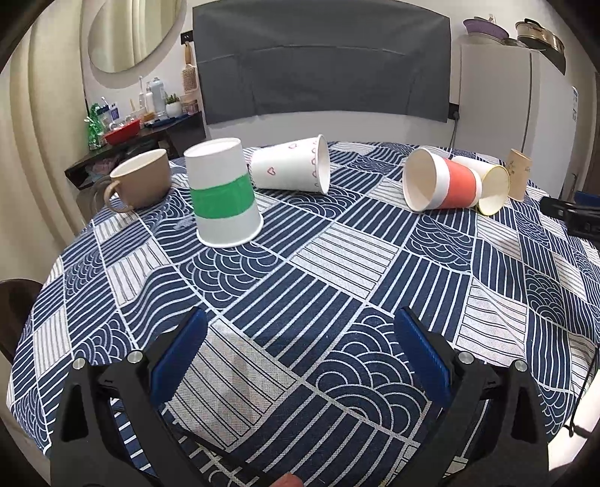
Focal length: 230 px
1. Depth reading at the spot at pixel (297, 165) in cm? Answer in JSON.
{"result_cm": 24.8}
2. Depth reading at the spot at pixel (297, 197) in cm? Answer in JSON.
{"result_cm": 28.3}
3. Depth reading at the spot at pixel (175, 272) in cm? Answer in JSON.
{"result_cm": 18.8}
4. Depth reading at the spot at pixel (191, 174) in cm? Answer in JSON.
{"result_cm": 17.8}
